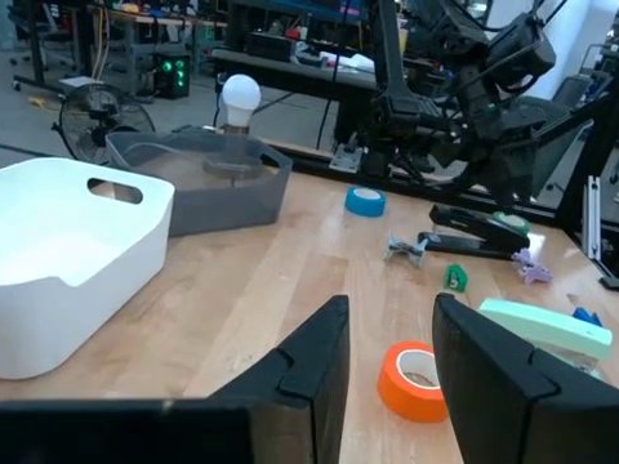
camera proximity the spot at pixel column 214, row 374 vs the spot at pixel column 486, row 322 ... The spot at pixel column 486, row 322
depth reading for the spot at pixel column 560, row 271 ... 0.56 metres
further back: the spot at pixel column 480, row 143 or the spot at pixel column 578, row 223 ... The spot at pixel column 578, row 223
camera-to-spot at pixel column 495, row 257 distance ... 0.56 metres
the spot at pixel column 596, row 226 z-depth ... 0.64 metres
